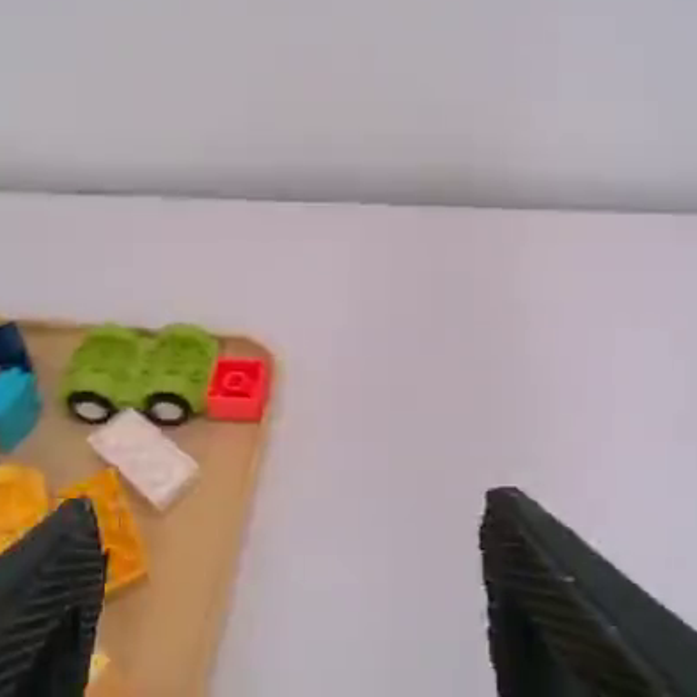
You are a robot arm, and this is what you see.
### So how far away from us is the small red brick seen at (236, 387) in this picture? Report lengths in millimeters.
Roughly 420 mm from the viewpoint.

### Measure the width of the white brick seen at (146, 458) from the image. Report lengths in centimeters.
Best guess: 3.2 cm.

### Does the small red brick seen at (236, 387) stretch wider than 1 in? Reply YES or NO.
YES.

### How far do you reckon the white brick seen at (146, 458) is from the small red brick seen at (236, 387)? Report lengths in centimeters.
Somewhere around 6.8 cm.

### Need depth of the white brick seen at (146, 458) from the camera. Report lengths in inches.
Somewhere near 15.3 in.

